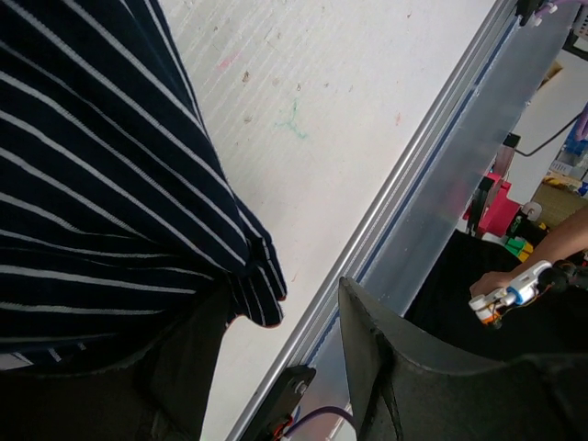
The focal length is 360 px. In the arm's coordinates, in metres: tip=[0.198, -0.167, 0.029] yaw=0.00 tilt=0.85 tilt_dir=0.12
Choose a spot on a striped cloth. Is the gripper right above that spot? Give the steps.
Striped cloth: at (123, 220)
Spot straight below the gripper: (230, 246)
Offset right in the image ≈ -0.043 m
Offset up in the image ≈ 0.057 m
Image right, in the arm's axes = (cos(yaw), sin(yaw)) = (cos(0.00), sin(0.00)) = (1.000, 0.000)
Image up, in the arm's axes = (-sin(yaw), cos(yaw)) = (0.000, 1.000)
Move = offset right × image right + offset up × image up = -0.043 × (1.000, 0.000) + 0.057 × (0.000, 1.000) = (-0.043, 0.057) m
New position = tip + move = (0.198, -0.167) + (-0.043, 0.057) = (0.155, -0.110) m
Distance to move = √((-0.043)² + 0.057²) = 0.071 m
Lined up (within 0.02 m)? 0.071 ≥ 0.02, so no
